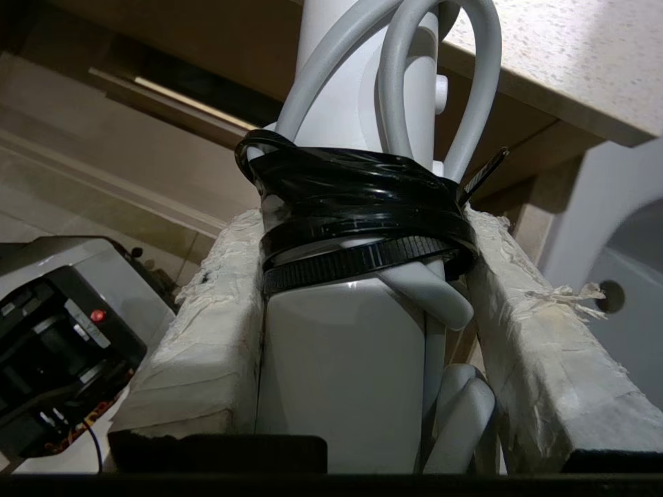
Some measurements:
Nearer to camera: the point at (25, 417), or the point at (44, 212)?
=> the point at (25, 417)
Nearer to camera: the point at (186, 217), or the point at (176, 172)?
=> the point at (186, 217)
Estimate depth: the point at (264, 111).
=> approx. 39.0 inches
